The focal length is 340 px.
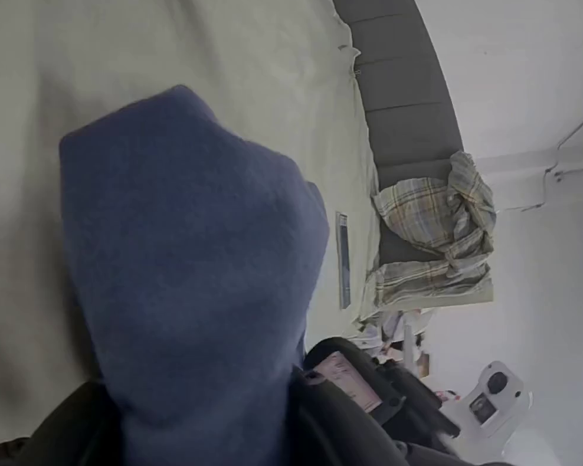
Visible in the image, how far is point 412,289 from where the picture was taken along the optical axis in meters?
0.78

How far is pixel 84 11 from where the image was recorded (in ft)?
0.30

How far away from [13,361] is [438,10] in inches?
75.29

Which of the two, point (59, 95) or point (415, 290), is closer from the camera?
point (59, 95)

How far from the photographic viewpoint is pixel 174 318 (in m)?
0.07

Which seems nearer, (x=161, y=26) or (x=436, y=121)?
(x=161, y=26)

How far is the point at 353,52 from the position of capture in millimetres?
846

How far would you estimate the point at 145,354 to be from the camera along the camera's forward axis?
0.226 ft

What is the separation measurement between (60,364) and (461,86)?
2.73 m

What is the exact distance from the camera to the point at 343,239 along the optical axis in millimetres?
596

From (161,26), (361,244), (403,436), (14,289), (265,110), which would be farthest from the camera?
(361,244)

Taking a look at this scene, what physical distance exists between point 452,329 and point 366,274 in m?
4.25

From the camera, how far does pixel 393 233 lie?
82.6 centimetres

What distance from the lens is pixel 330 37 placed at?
675 mm

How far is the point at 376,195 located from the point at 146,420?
0.79 meters

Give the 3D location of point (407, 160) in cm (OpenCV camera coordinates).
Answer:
(30.6, -17.9, 84.2)

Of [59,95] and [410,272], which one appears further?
[410,272]

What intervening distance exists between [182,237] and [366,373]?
14.5 centimetres

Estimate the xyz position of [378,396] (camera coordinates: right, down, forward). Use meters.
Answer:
(0.051, 0.088, 0.170)

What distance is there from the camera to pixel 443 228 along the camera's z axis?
77.7 cm

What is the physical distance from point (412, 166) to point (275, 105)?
2.077ft

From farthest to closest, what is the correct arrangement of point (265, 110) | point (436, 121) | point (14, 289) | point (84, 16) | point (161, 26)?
point (436, 121)
point (265, 110)
point (161, 26)
point (84, 16)
point (14, 289)

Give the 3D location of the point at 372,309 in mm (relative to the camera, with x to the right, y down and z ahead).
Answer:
(198, 182, 790)
